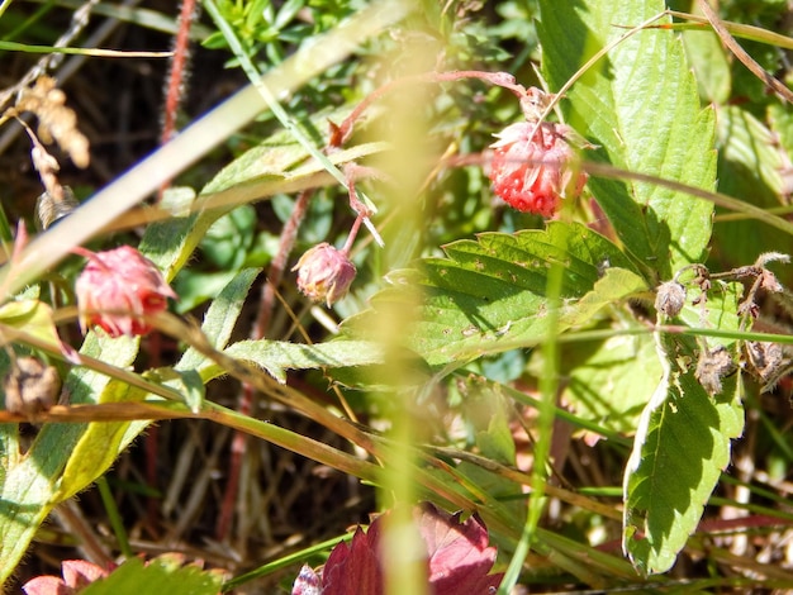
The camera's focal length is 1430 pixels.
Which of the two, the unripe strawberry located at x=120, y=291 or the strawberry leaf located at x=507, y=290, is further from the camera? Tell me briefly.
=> Looks like the strawberry leaf.
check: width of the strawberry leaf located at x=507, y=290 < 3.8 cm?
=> Yes
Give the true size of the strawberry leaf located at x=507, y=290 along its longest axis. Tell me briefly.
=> Around 3.8 cm long.
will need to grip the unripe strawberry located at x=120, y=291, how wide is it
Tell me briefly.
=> Roughly 1.1 cm.
